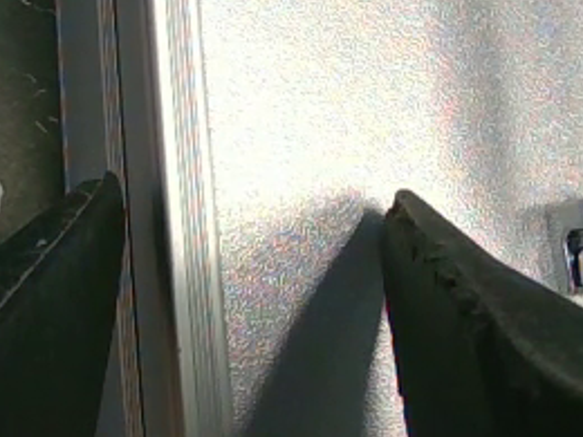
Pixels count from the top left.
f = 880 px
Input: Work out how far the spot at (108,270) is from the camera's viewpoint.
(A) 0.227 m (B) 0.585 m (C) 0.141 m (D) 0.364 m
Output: C
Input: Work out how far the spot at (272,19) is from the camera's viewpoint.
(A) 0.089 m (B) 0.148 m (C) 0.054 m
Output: B
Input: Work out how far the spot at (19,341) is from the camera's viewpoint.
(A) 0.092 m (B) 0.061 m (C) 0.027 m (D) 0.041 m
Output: A
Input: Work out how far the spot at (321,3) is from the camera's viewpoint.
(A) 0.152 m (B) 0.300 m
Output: A
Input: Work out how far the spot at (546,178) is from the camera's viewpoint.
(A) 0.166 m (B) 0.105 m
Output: A
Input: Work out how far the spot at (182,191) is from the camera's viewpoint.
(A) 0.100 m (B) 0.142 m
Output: B
